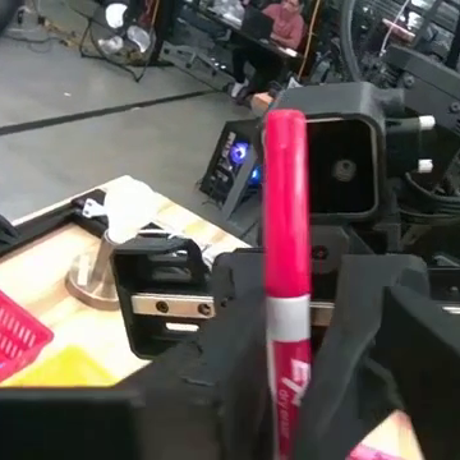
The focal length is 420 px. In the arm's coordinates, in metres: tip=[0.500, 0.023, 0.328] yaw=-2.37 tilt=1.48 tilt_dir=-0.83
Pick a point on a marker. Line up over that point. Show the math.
Marker: at (285, 219)
Where the gripper would land: (309, 342)
Gap right in the image: about -0.021 m
Gap up in the image: about 0.002 m
Image right, in the arm's axes = (cos(yaw), sin(yaw)) = (cos(-2.37), sin(-2.37)) = (-0.717, -0.697)
Image up, in the arm's axes = (-sin(yaw), cos(yaw)) = (0.697, -0.717)
Move = gap right * image right + gap up * image up = -0.021 * (-0.717, -0.697) + 0.002 * (0.697, -0.717) = (0.016, 0.013) m
Goal = tip + move = (0.500, 0.023) + (0.016, 0.013) = (0.516, 0.036) m
Length of the move = sqrt(0.016^2 + 0.013^2) = 0.021 m
Lined up before the move (within 0.02 m)? 0.021 >= 0.02, so no
